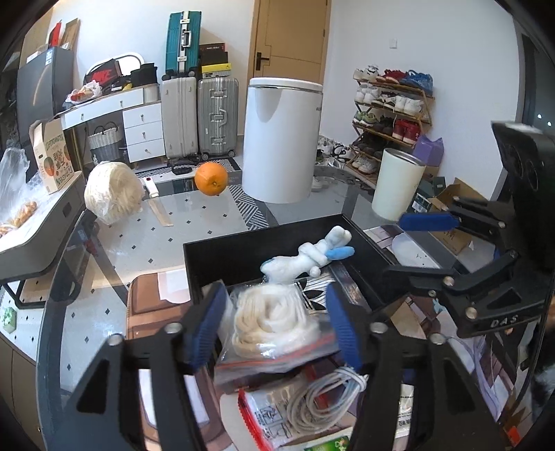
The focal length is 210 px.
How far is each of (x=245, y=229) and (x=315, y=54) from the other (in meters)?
2.614

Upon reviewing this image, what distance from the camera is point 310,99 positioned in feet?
0.955

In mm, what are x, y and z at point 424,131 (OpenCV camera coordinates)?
(1090, -733, 1170)

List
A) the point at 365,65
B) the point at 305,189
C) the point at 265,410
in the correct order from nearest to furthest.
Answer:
the point at 265,410 → the point at 305,189 → the point at 365,65

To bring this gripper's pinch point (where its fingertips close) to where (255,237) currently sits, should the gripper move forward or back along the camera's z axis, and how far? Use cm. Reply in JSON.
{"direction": "forward", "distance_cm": 7.1}

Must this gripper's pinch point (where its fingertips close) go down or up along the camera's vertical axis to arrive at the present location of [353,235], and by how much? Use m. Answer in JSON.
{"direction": "up", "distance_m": 0.029}

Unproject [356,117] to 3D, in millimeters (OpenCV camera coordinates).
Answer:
(683, -972, 1564)

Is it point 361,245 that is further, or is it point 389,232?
point 389,232

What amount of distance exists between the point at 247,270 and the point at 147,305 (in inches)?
4.80

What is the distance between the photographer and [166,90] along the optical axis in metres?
1.241

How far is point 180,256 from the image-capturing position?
0.262 meters

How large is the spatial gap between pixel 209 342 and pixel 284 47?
260.8 cm

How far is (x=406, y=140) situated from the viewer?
3.983 ft

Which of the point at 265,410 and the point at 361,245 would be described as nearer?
the point at 265,410

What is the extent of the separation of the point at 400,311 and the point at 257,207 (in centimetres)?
28.3

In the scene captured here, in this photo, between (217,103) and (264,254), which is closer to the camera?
(264,254)

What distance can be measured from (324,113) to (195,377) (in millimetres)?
2740

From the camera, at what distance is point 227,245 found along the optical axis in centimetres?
19.2

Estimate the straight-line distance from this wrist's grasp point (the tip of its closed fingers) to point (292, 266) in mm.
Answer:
90

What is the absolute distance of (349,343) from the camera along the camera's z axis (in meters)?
0.074

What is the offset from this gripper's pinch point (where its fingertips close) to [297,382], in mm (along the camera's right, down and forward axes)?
(16, 80, 1)

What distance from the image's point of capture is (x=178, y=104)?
4.449ft

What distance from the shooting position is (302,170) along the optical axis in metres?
0.374

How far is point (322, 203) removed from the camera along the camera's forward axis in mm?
408

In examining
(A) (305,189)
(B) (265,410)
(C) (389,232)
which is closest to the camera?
(B) (265,410)

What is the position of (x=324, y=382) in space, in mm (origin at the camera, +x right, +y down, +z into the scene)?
(36, 112, 126)

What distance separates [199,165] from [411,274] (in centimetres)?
176.5
